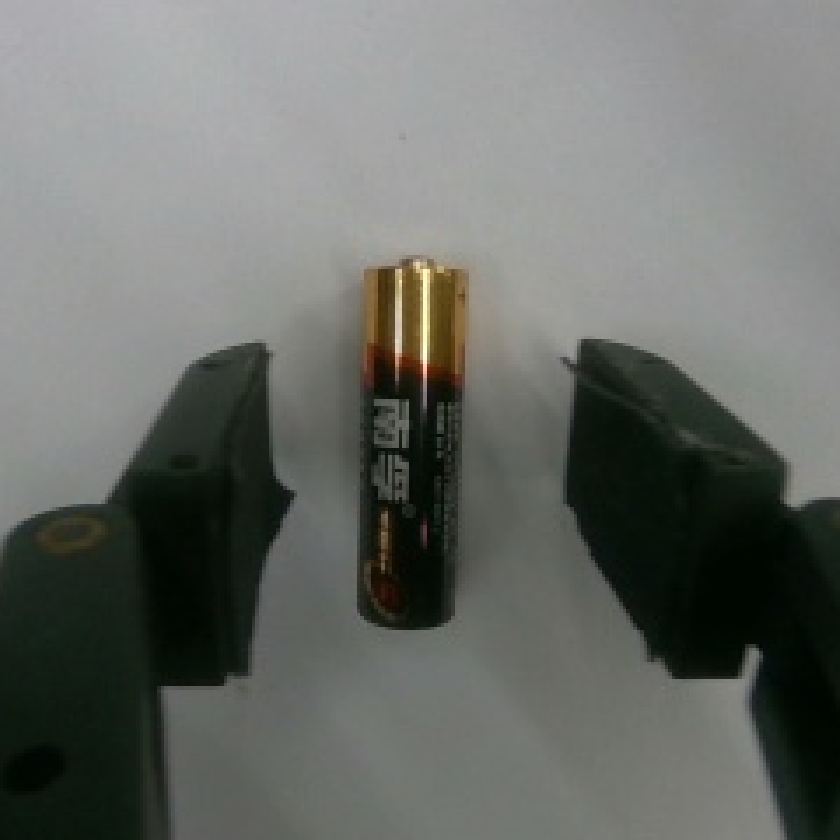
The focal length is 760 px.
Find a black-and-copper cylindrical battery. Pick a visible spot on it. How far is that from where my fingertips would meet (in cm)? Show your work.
Where the fingertips would meet: at (426, 464), depth ≈ 11.2 cm
Black-and-copper cylindrical battery: at (414, 288), depth ≈ 10.0 cm
Ahead = object depth - fingertip depth = 10.0 - 11.2 = -1.2 cm
Right of the fingertips ≈ -0.2 cm
Down from the fingertips ≈ -2.4 cm
Total distance = √(ahead² + right² + down²) = √((-1.2)² + (-0.2)² + (-2.4)²) = 2.7 cm
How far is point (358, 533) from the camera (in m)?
0.108
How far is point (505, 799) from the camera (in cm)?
12.3
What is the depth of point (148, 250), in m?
0.112
